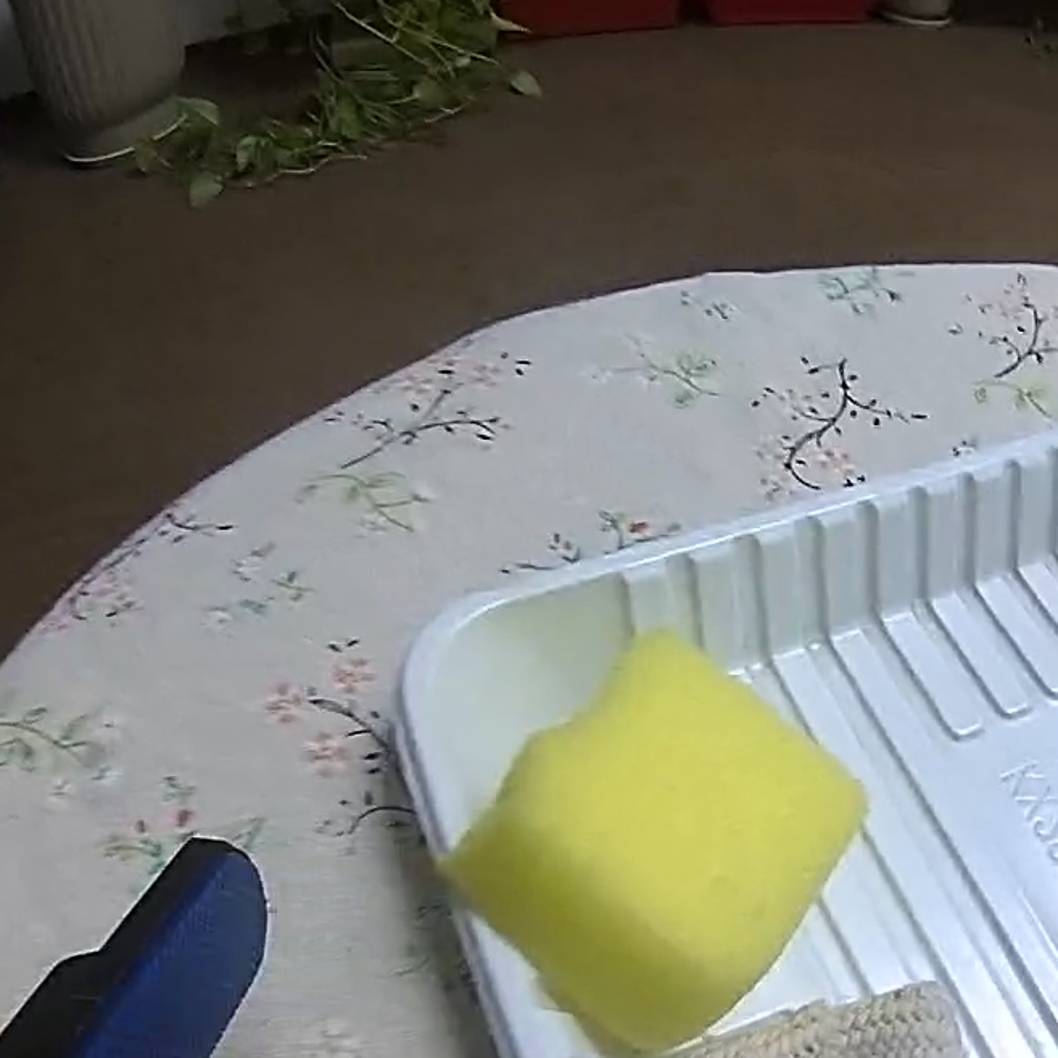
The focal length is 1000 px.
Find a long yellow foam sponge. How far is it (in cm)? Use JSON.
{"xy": [654, 846], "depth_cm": 15.0}
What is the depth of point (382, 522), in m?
0.25
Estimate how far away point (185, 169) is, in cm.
132.2
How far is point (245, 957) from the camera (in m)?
0.10
